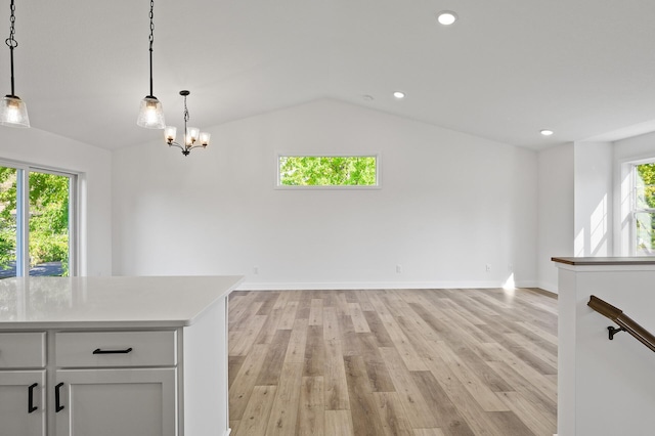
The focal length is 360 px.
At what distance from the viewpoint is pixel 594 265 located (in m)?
1.73

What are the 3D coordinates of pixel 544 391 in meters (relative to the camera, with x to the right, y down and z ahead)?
(1.50, 1.20, 2.46)

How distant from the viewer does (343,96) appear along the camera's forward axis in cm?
574

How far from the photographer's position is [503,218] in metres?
6.04

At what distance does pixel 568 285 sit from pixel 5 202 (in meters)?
5.50

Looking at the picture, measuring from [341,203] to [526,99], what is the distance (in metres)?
3.00

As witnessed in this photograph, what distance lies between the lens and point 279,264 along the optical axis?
5.99 metres

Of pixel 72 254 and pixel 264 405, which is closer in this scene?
pixel 264 405

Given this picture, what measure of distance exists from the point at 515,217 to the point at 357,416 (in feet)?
16.5

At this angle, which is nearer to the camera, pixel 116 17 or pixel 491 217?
pixel 116 17

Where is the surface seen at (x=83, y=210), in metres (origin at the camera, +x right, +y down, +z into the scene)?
(-3.71, -0.12, 5.43)

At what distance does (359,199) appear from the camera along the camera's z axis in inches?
237

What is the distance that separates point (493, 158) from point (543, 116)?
1.51m

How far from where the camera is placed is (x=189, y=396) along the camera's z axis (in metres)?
1.34

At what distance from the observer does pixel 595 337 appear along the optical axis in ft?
5.69

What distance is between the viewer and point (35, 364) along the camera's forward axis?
125 centimetres

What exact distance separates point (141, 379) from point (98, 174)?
18.2ft

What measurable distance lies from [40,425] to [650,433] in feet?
8.92

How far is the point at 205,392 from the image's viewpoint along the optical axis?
154 cm

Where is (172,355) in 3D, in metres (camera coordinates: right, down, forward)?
(-0.55, 0.48, 1.26)

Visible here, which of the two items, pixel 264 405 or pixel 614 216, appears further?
pixel 614 216

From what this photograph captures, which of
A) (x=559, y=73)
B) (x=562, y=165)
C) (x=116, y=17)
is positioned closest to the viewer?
(x=116, y=17)

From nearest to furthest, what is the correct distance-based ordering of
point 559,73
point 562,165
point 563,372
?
point 563,372 → point 559,73 → point 562,165
